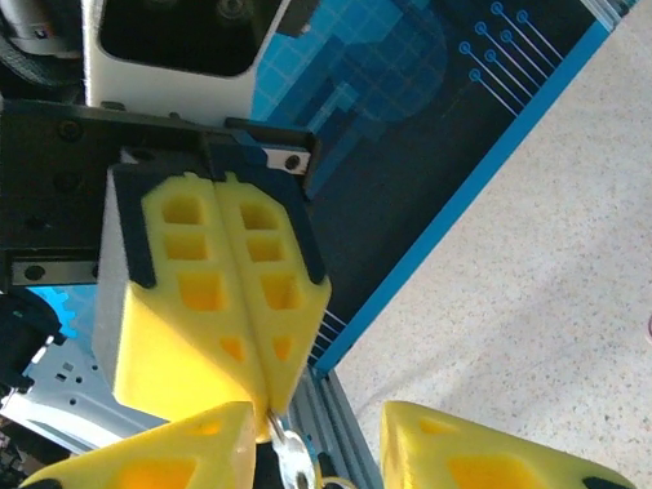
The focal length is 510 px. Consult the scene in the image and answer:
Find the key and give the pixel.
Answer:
[288,450]

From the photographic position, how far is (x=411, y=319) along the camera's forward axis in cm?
66.9

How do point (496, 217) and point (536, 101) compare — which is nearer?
point (496, 217)

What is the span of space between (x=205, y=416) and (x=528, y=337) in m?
0.458

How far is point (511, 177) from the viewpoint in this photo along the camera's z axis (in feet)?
2.255

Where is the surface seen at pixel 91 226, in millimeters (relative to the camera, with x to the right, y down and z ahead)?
(-71, -5, 149)

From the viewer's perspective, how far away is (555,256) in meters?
0.525

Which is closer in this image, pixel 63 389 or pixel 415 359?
pixel 63 389

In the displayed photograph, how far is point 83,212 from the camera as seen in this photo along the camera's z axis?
0.477 ft

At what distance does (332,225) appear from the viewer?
78.9 centimetres

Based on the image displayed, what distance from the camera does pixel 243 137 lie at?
0.151 metres

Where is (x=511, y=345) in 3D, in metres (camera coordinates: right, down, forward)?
(0.181, 0.098, 0.498)

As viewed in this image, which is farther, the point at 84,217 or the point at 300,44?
the point at 300,44

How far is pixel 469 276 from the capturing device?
0.623 metres

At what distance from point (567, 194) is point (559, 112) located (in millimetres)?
174

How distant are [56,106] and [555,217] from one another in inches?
21.30

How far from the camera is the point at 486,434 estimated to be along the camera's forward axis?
7.7 cm

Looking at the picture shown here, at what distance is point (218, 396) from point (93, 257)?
0.083 meters
